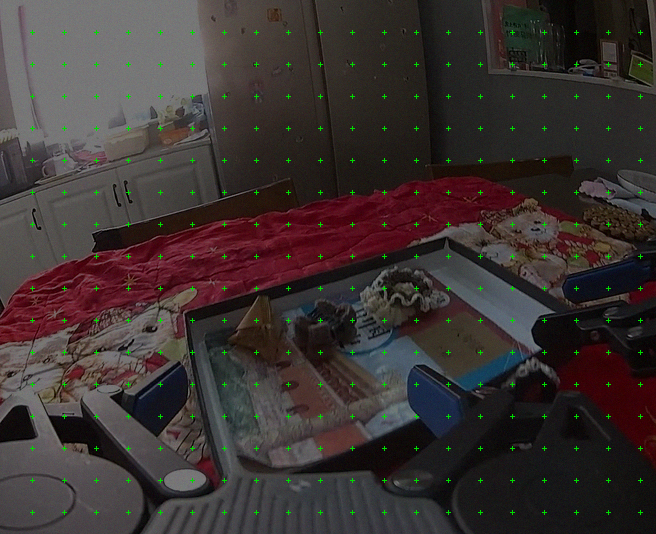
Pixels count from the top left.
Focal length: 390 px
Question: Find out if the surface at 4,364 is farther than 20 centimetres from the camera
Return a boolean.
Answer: True

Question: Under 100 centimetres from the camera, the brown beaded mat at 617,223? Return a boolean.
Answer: True

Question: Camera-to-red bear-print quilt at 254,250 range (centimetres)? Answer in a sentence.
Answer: The depth of the red bear-print quilt at 254,250 is 55.8 centimetres.

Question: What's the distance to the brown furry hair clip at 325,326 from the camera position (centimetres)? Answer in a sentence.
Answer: Seen from the camera, the brown furry hair clip at 325,326 lies at a depth of 33.1 centimetres.

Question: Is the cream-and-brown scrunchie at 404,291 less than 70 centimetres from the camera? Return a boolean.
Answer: True

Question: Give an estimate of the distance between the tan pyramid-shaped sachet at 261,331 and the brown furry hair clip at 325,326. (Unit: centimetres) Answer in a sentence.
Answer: As the crow flies, the tan pyramid-shaped sachet at 261,331 to the brown furry hair clip at 325,326 is 5.6 centimetres.

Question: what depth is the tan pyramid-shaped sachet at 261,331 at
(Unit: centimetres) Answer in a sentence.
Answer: From where the picture was taken, the tan pyramid-shaped sachet at 261,331 is about 33.2 centimetres away.

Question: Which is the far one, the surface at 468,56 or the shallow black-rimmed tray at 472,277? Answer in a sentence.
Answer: Given the surface at 468,56 and the shallow black-rimmed tray at 472,277, the farther one from the lens is the surface at 468,56.

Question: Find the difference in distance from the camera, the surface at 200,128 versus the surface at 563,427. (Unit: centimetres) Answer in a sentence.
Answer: From the viewpoint, the surface at 200,128 is farther than the surface at 563,427 by approximately 168.8 centimetres.

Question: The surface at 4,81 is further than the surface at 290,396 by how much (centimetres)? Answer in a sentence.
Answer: Measured from the camera, the surface at 4,81 sits behind the surface at 290,396 by 113.0 centimetres.

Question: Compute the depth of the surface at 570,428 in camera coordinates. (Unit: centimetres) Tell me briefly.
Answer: The surface at 570,428 sits 7.8 centimetres from the camera.

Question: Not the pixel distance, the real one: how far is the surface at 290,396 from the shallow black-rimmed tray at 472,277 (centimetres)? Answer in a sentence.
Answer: A straight line from the surface at 290,396 to the shallow black-rimmed tray at 472,277 would be 25.1 centimetres long.

